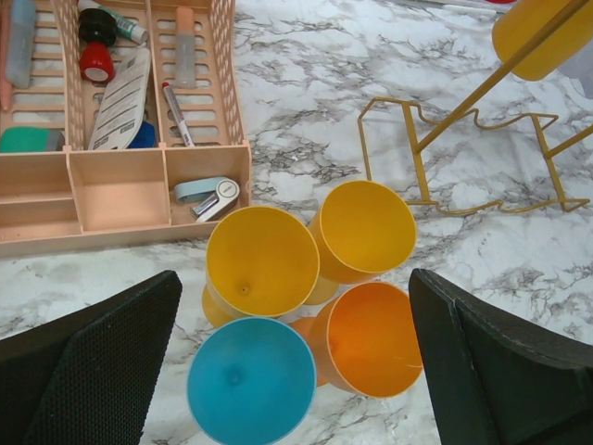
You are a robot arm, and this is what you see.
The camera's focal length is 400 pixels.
[request] Looking at this frame, should the TCP go left to align with the orange cup seen at (371, 338)? Answer yes or no.
[reply] no
[request] Before grasping the blue cup seen at (250, 380), does the gripper need to go left? Answer yes or no.
[reply] yes
[request] If the gripper moves 3.7 cm in the direction it points, is it still short of the orange cup seen at (371, 338), or not? Answer yes or no.
[reply] yes
[request] distance camera the blue cup seen at (250, 380)
[reply] 35.0 cm
